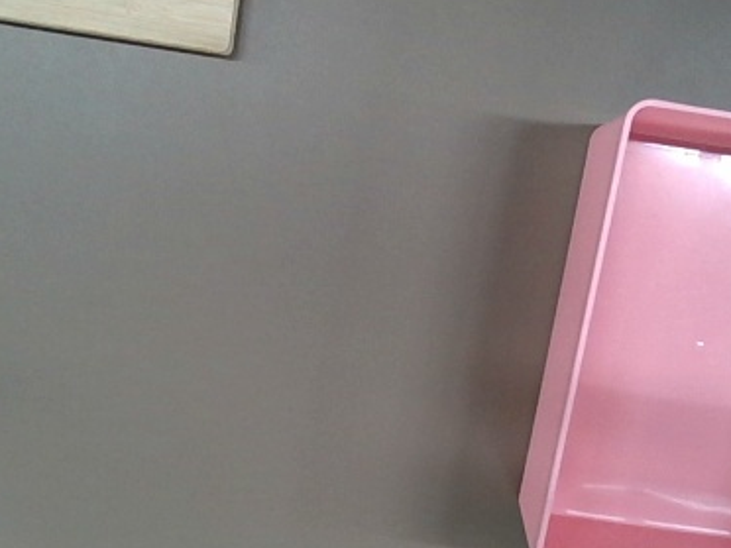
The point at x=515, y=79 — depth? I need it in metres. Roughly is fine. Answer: Roughly 0.55 m.
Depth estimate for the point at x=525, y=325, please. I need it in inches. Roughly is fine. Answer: Roughly 22 in.
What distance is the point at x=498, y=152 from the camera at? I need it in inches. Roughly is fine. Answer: Roughly 22 in.
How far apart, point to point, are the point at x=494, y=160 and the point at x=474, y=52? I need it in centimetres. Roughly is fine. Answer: Roughly 8 cm.
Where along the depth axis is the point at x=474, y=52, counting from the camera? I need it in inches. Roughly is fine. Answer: Roughly 21 in.
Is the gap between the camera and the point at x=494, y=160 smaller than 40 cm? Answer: Nope.
